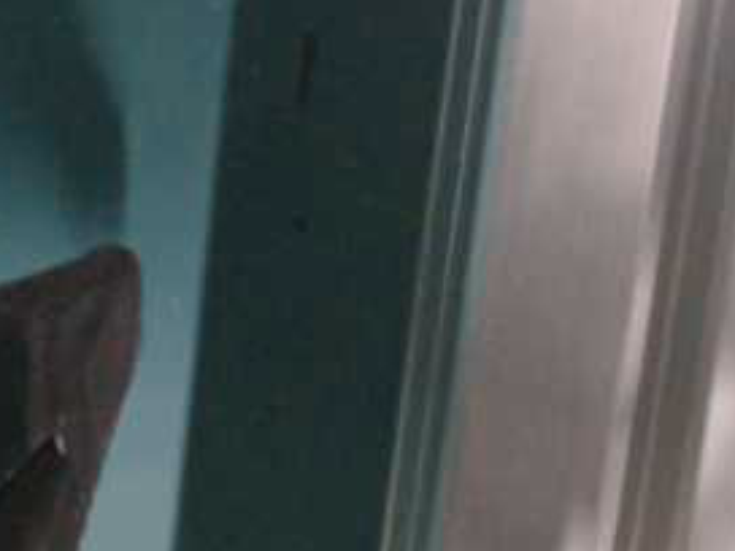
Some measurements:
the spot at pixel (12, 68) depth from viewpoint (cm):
18.0
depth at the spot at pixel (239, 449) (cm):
18.6
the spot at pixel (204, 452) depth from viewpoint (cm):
18.7
